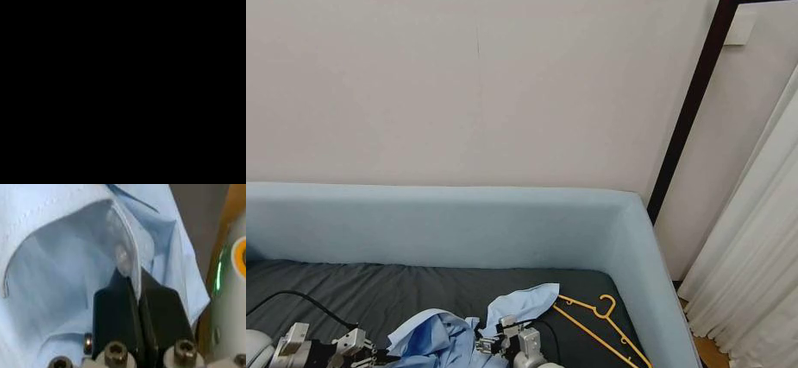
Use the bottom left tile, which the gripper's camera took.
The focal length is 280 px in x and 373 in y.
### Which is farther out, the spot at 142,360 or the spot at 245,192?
the spot at 245,192

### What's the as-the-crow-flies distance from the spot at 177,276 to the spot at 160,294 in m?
0.162 m

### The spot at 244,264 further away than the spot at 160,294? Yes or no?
yes

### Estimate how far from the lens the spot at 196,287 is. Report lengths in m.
0.301 m

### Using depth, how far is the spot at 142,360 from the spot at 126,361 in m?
0.008 m

